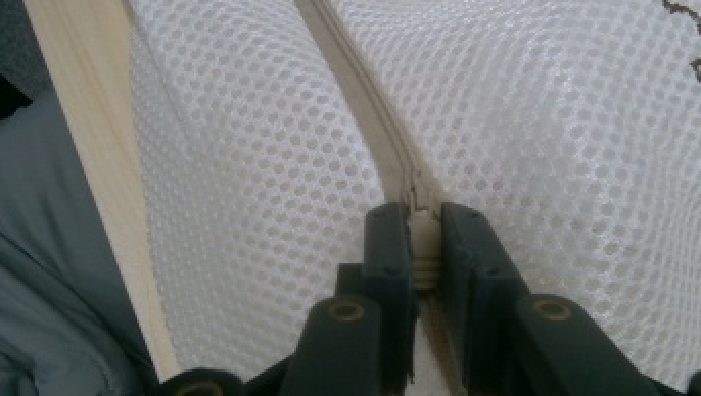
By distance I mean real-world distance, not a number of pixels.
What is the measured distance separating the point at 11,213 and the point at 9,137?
4.5 cm

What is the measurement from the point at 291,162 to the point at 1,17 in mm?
1107

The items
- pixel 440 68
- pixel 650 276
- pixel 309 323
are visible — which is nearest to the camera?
pixel 309 323

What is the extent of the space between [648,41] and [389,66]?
67mm

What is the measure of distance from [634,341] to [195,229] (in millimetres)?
108

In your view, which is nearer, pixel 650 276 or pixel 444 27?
pixel 650 276

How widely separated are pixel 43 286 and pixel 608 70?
0.260 m

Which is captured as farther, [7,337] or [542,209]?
[7,337]

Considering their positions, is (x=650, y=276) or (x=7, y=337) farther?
(x=7, y=337)

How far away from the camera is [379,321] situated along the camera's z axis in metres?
0.065

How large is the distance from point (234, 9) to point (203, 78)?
0.023 meters

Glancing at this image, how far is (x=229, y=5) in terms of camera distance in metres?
0.126

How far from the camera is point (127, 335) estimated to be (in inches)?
9.32

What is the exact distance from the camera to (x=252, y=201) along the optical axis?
0.105 m

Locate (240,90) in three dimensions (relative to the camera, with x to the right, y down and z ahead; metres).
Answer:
(-0.027, -0.027, 0.113)

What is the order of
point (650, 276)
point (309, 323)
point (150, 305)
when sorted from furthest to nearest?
point (150, 305), point (650, 276), point (309, 323)

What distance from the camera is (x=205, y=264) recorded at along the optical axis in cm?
11.8

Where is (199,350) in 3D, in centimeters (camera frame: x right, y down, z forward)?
(-4.1, 4.1, 12.1)

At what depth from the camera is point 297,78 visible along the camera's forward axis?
11.4 centimetres

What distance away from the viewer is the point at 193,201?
119mm

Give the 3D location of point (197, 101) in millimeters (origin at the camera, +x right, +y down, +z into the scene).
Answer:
(-38, -24, 115)

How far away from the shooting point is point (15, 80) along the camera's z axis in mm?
891

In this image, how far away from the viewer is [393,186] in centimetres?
10.1
